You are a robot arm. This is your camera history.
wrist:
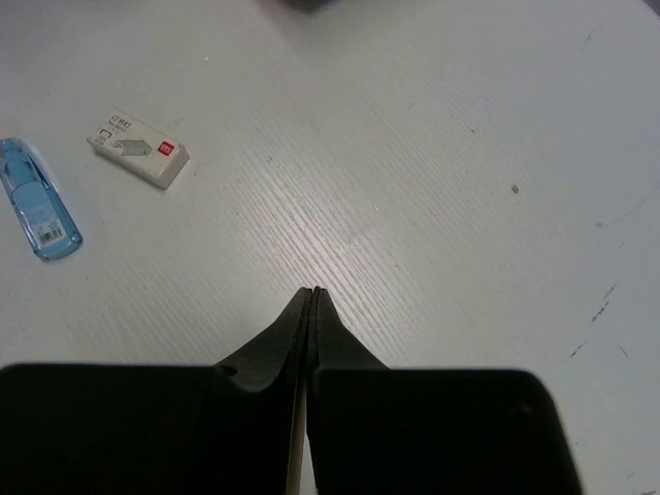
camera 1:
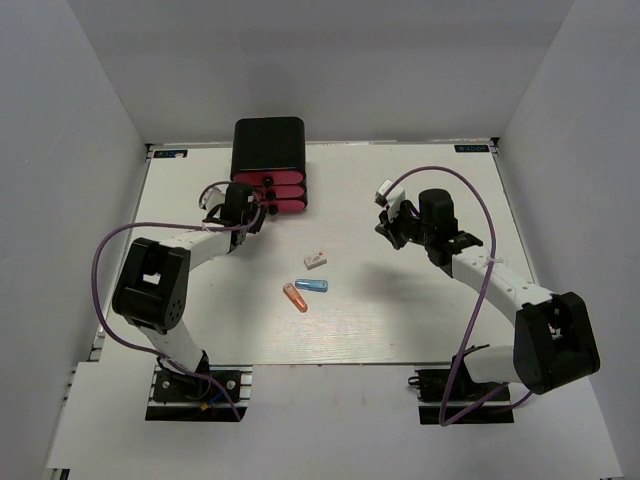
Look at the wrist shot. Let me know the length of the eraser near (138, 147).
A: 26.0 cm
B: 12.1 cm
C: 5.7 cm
C: 5.7 cm
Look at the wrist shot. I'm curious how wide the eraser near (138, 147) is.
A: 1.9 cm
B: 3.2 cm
B: 3.2 cm
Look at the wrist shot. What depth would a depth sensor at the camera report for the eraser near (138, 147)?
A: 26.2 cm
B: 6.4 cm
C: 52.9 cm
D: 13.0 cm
A: 26.2 cm
